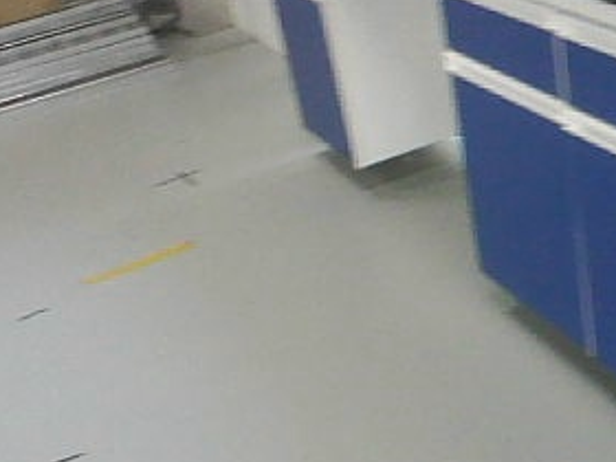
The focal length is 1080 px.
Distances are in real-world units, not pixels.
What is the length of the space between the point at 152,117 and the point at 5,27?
892 mm

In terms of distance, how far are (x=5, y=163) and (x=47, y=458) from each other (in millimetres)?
1673

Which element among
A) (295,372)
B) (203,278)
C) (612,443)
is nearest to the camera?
(612,443)

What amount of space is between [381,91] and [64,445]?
3.771ft

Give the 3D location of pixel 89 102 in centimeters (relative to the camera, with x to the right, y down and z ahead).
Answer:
(-75.4, -44.4, 387.3)

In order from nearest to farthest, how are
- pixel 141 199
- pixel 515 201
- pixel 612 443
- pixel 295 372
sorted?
pixel 612 443, pixel 515 201, pixel 295 372, pixel 141 199

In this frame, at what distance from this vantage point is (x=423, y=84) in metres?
2.675

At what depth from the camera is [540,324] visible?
6.660 ft

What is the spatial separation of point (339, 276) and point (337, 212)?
13.08 inches

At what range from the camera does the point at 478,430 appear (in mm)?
1779

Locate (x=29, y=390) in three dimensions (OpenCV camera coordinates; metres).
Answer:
(-0.554, 0.321, 2.212)

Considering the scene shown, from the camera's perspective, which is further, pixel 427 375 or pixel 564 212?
pixel 427 375

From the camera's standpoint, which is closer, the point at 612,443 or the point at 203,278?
the point at 612,443

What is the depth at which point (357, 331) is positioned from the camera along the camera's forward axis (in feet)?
7.060

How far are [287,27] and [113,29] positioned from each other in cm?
150.0

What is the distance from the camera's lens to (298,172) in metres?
2.940

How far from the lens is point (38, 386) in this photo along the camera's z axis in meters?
2.213

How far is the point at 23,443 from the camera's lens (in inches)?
80.27

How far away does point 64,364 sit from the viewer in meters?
2.275

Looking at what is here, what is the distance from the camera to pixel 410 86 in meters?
2.664

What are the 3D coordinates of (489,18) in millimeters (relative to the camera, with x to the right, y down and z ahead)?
(287, -335, 1719)

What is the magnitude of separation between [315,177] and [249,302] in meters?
0.627

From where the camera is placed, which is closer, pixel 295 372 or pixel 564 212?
pixel 564 212
